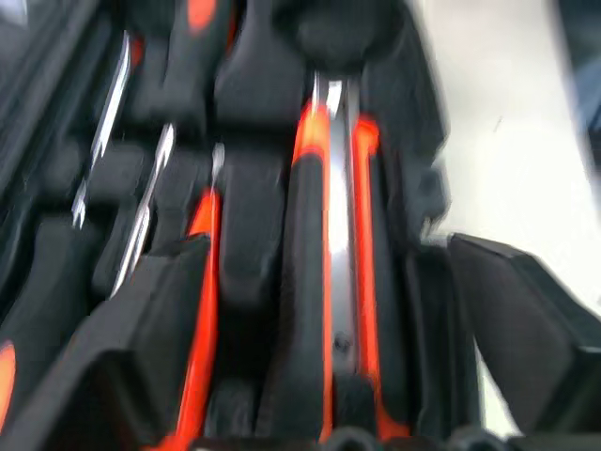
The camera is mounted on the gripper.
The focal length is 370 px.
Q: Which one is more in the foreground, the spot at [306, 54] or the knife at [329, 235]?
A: The knife at [329, 235].
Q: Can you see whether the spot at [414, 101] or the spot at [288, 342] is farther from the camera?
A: The spot at [414, 101].
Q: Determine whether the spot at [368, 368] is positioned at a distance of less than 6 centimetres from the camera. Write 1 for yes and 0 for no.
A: 0
